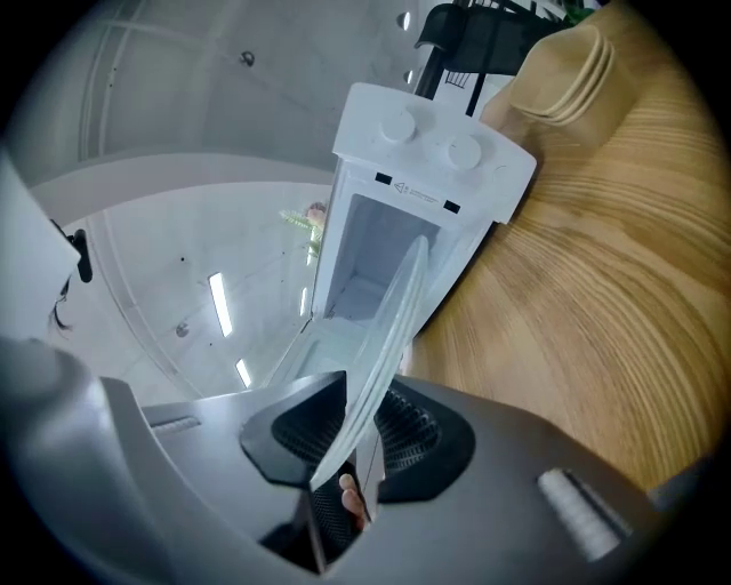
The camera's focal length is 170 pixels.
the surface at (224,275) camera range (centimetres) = 269.4
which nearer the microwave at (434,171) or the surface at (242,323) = microwave at (434,171)
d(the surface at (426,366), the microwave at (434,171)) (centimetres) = 29.9
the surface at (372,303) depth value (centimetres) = 52.5
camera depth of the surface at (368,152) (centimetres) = 17.2
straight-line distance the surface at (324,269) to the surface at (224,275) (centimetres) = 349.9
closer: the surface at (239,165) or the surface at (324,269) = surface at (324,269)
